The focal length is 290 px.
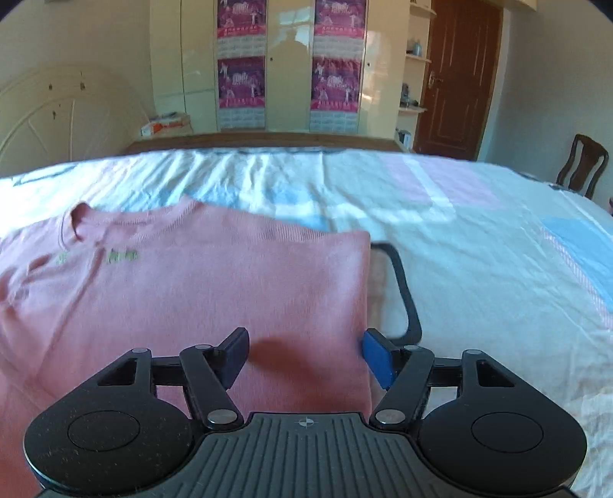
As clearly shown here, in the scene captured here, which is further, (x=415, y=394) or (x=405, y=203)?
(x=405, y=203)

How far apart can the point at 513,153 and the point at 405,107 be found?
1.26 meters

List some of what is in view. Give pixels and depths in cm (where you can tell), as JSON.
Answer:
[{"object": "bed sheet", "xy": [478, 268], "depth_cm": 22.8}, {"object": "sweatshirt", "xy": [215, 283], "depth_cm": 20.5}, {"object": "wooden chair", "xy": [582, 161]}, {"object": "brown door", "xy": [455, 77], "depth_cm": 218.0}]

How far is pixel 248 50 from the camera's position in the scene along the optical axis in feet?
5.77

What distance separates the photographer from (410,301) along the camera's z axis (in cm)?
20.2

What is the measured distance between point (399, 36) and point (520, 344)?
8.105 feet

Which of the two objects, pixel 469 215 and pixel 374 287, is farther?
pixel 469 215

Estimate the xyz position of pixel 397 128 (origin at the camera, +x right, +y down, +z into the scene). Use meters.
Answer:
(0.841, -1.293, 2.384)

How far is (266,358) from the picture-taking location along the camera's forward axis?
0.16 m

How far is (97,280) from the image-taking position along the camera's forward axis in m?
0.20

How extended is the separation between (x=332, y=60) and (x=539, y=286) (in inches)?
90.62

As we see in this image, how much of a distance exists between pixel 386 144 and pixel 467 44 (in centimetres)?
188.8

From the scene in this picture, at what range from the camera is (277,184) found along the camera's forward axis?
33.4cm

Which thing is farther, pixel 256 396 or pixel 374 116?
pixel 374 116

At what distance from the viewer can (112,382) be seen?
6.6 cm

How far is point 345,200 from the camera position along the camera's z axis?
0.31 metres

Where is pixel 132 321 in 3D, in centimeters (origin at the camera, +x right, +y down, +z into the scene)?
(-12.6, 4.0, 17.5)

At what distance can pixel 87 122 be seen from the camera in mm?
1187
